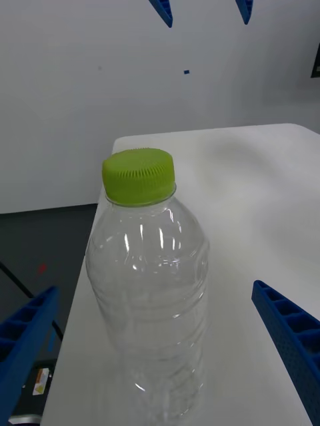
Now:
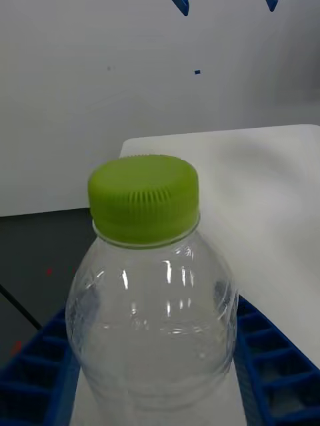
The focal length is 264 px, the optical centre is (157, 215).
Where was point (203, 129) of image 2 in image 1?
[193, 127]
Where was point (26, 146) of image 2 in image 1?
[18, 145]
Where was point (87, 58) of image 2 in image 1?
[78, 58]
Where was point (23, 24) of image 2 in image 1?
[13, 24]
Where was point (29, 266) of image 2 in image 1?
[23, 263]
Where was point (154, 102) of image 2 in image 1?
[144, 101]
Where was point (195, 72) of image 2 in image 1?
[184, 72]
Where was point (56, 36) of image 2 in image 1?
[47, 36]
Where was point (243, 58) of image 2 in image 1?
[231, 58]
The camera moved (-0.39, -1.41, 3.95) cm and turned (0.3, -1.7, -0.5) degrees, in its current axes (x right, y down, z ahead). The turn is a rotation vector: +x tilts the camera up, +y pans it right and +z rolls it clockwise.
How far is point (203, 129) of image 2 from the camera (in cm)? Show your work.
Match in image 1: (193, 127)
Lens distortion: small
Corrected for the turn = (193, 127) rotated by (-0.3, 1.7, 0.5) degrees = (202, 128)
Parallax in x = 202 - 203 = -1 px, too small to triangulate
Depth by eye: about 168.1 cm
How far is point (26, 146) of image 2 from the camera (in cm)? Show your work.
Match in image 1: (18, 145)
Lens distortion: small
Corrected for the turn = (18, 145) rotated by (-0.3, 1.7, 0.5) degrees = (29, 146)
Parallax in x = 29 - 26 = 3 px, too small to triangulate
Depth by eye: about 166.5 cm
